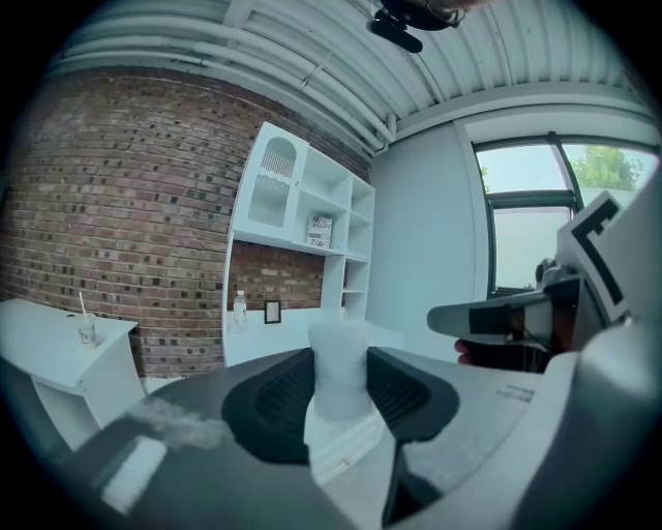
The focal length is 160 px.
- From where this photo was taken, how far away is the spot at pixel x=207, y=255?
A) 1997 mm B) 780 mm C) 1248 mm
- B)
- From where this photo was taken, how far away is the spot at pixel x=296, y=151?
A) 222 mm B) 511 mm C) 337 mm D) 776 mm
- D)
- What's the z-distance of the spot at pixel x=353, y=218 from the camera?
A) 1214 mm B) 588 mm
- A)
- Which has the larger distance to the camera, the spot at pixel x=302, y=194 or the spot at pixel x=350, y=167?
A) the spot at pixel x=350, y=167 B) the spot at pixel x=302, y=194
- A)
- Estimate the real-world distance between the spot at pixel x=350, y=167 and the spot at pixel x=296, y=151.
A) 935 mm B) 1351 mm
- A)
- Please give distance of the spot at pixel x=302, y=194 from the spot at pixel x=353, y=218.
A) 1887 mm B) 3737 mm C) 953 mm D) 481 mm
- D)
